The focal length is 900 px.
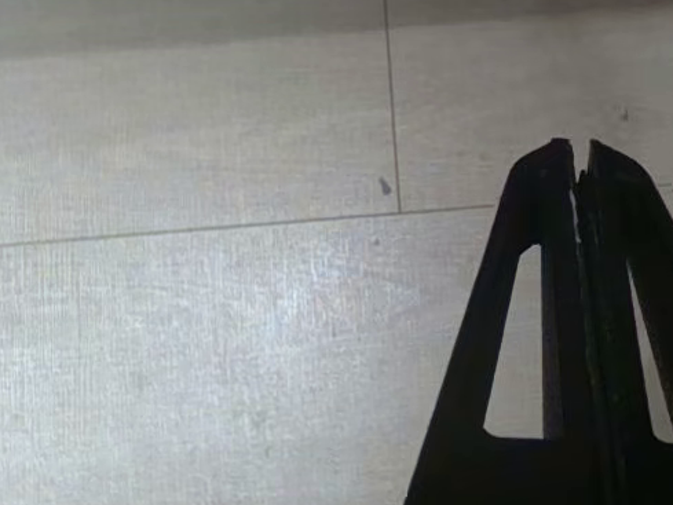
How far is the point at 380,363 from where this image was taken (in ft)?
1.97

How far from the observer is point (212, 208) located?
62.4 centimetres

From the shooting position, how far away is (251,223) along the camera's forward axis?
619 mm

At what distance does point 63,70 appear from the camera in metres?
0.65

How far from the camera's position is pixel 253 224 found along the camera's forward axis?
61.8 cm

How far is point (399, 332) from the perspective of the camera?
0.60 metres

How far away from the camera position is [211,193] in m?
0.62

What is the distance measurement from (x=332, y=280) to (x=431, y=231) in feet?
0.24

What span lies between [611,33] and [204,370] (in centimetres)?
35.3

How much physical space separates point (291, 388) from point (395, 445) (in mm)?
79

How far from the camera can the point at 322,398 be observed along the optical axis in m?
0.61

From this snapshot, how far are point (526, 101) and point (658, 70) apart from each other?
91 millimetres

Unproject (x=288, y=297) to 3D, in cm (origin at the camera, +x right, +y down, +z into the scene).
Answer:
(-2.8, 2.9, 61.3)

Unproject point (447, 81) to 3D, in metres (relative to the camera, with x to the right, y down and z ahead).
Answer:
(0.076, -0.115, 0.592)

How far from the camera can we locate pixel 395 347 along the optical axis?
1.962ft

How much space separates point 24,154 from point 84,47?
84 millimetres

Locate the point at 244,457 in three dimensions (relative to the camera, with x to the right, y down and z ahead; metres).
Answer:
(-0.056, 0.134, 0.618)

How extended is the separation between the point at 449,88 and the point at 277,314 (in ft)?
0.62
